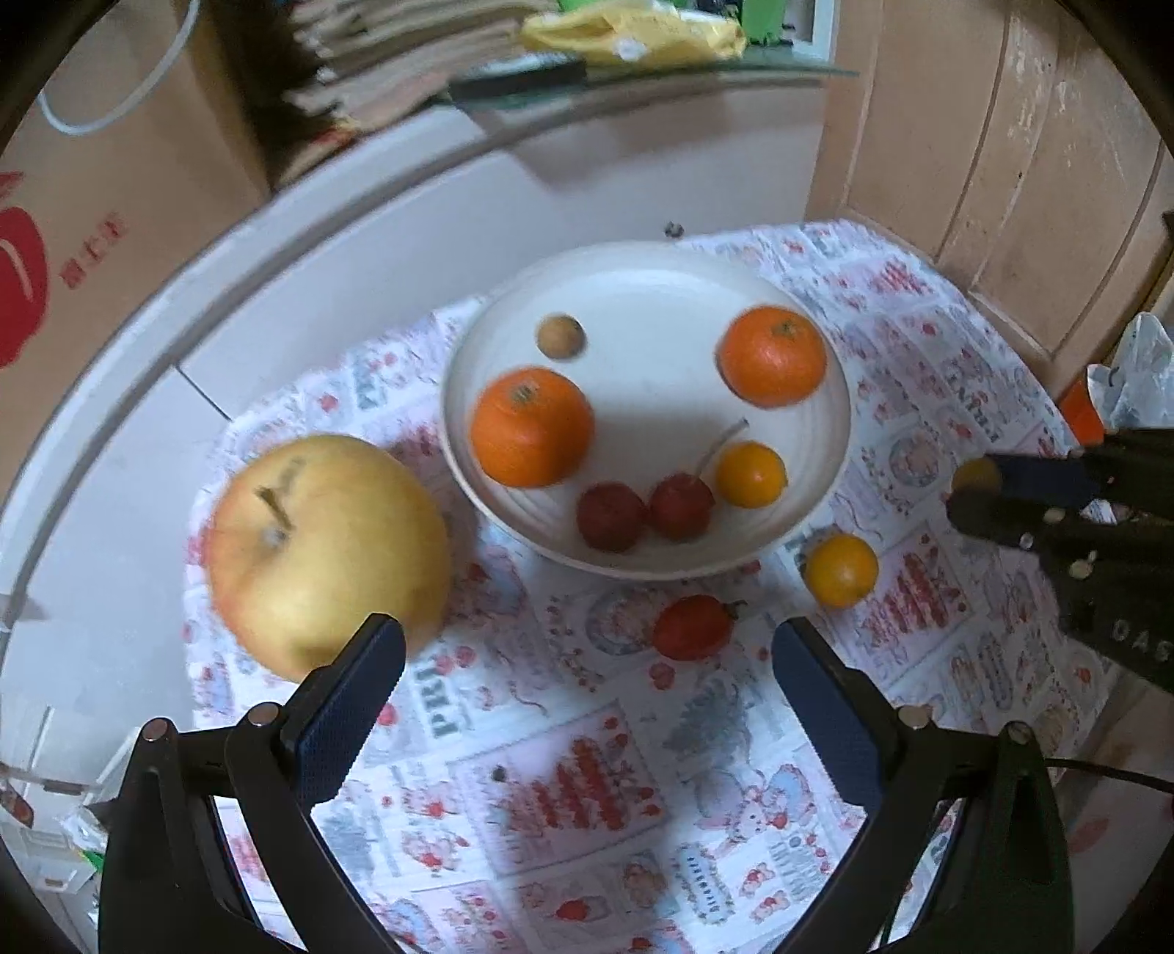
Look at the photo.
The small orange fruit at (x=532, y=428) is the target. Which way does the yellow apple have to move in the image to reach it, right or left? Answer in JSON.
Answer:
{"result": "right"}
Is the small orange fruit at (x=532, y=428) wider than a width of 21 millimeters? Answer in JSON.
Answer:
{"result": true}
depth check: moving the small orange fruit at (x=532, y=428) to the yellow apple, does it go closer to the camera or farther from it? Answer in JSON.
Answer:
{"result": "closer"}
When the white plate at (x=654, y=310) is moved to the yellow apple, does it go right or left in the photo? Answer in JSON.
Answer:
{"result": "left"}
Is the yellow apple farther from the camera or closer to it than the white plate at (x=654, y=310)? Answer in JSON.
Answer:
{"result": "closer"}
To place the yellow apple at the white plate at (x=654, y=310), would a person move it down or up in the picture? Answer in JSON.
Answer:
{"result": "up"}
